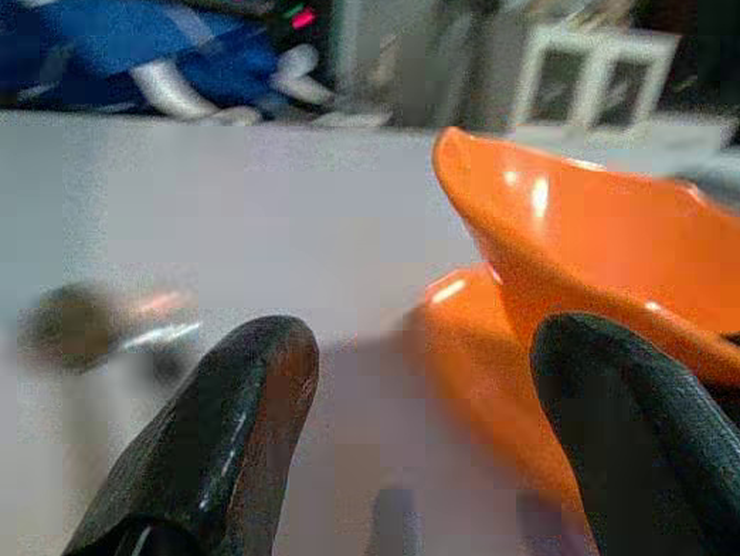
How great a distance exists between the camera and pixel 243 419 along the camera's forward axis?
0.068 metres

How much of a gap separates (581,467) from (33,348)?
9.57 inches

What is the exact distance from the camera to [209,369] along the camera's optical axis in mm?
76

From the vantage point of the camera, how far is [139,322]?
0.279 meters

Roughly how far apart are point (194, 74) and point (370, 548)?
72.5cm

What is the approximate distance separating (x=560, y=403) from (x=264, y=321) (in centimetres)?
5.1

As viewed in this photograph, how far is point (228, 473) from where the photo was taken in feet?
0.203

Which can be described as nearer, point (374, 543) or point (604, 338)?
point (604, 338)

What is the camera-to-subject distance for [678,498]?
61 mm

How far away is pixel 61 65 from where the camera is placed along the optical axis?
0.698 m

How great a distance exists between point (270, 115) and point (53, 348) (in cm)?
62.6

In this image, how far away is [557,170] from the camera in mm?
284

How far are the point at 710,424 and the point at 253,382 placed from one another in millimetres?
54

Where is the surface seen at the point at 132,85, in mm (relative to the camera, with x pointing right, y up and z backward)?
(-294, 239, -726)

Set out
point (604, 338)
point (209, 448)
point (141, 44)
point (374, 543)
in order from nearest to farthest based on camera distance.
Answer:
point (209, 448), point (604, 338), point (374, 543), point (141, 44)

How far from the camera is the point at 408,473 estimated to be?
8.54 inches

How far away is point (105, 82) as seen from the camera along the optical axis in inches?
28.04

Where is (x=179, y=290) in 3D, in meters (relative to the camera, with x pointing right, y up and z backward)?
(-0.102, -0.007, -0.312)

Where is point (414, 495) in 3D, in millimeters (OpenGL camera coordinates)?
(16, -79, -208)

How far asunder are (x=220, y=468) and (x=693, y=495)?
1.96 inches

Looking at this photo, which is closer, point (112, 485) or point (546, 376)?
point (112, 485)

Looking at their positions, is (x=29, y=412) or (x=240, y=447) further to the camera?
(x=29, y=412)

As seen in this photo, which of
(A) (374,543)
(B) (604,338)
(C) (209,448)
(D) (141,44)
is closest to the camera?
(C) (209,448)
